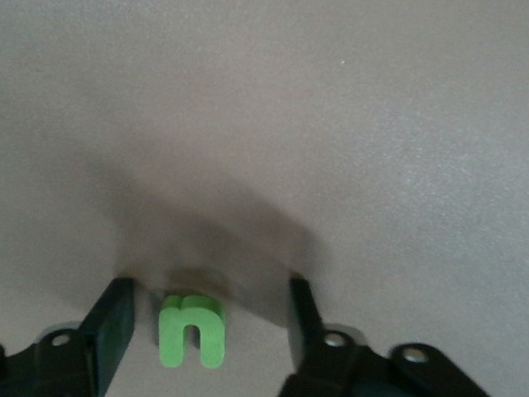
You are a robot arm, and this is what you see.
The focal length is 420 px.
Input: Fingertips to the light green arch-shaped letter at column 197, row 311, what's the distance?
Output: 2.0 cm in a straight line.
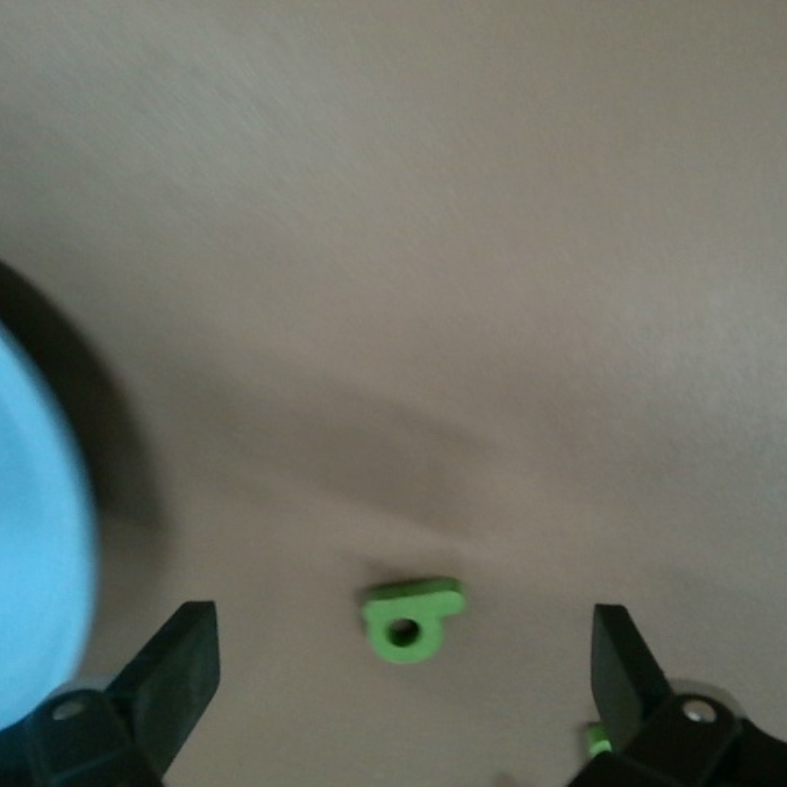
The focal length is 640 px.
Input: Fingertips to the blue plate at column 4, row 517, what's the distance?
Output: 13.4 cm in a straight line.
